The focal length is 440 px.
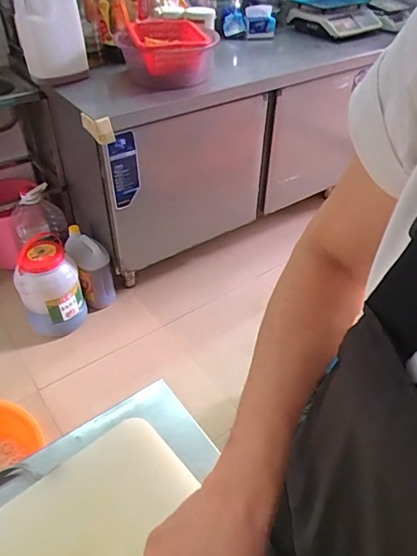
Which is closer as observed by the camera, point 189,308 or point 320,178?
point 189,308

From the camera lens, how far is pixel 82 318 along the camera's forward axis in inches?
65.42

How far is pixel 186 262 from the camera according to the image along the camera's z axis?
1859 millimetres

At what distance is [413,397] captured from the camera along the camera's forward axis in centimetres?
16.0

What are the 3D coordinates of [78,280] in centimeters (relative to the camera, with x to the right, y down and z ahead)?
(-46.5, 0.9, 155.8)

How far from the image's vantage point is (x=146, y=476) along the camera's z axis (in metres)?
0.482

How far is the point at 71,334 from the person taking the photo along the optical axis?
1.620 m

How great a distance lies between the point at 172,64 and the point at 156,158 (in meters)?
0.290

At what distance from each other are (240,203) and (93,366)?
2.996ft

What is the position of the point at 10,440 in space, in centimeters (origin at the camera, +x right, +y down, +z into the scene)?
(-58.5, 48.0, 128.8)

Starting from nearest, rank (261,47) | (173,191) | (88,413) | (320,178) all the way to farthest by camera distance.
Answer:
(88,413) → (173,191) → (261,47) → (320,178)

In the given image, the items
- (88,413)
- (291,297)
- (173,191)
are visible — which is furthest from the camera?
(173,191)

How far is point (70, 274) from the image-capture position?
4.970 feet

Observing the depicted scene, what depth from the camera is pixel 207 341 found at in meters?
1.681

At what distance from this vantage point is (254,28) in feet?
5.896

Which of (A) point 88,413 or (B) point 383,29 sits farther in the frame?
(B) point 383,29

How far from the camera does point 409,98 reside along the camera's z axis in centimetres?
19.1

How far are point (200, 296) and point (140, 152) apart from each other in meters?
0.649

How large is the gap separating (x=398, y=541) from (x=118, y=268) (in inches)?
60.15

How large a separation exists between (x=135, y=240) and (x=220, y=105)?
563 mm

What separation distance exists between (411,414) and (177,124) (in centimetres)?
136.4

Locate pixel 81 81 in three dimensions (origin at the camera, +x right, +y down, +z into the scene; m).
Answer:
(-0.408, -0.631, 1.402)

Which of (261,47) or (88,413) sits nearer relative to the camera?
(88,413)
